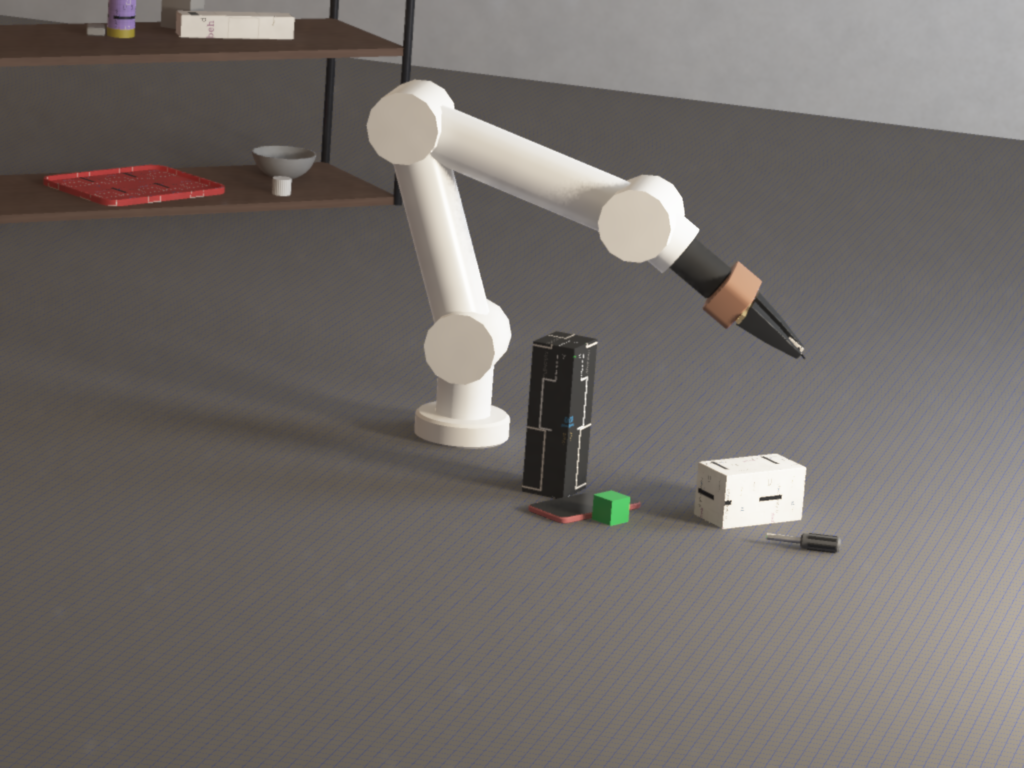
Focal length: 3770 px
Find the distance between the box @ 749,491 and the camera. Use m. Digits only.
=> 4.97
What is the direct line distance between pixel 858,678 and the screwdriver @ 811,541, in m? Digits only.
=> 0.49
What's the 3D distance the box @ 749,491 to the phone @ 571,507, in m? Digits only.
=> 0.24
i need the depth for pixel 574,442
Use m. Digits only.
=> 5.03
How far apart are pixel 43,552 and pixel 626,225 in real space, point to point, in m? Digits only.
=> 0.96
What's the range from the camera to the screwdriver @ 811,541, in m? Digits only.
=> 4.89
